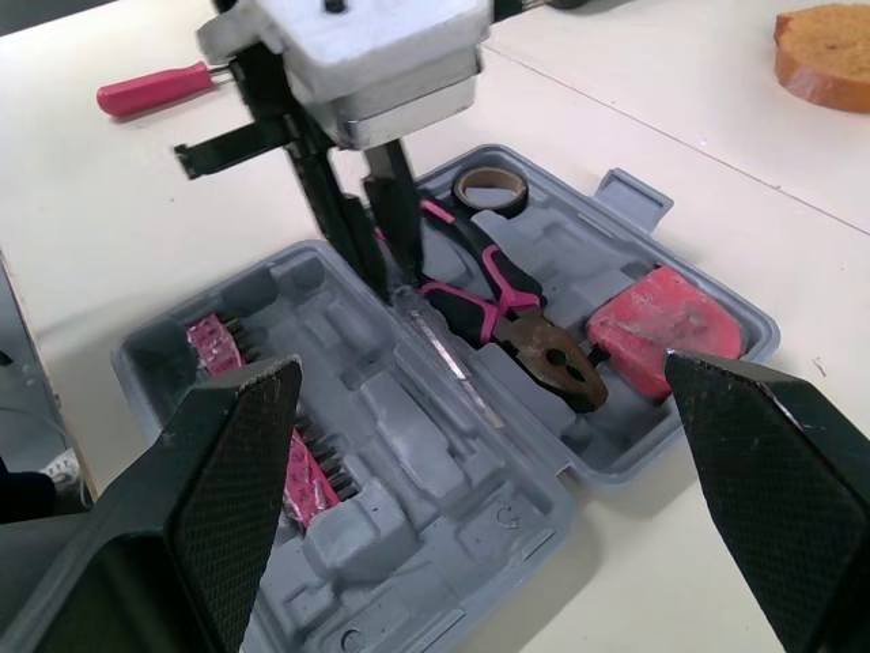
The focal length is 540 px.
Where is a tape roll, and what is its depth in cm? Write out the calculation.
Position in the image: (481, 189)
Edge pixels: (453, 185), (528, 196)
Size in the image = sqrt((528 - 453)**2 + (196 - 185)**2) = 76 px
True size ~ 4.4 cm
Distance from the camera = focal length * true size / size in the image = 540 * 4.4 / 76 = 31.3 cm
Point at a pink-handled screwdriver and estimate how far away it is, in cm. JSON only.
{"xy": [125, 98], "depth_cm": 41.4}
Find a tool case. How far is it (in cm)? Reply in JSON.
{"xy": [454, 456], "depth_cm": 21.6}
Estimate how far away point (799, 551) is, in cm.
6.6
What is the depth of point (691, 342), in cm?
22.4
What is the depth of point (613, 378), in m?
0.231
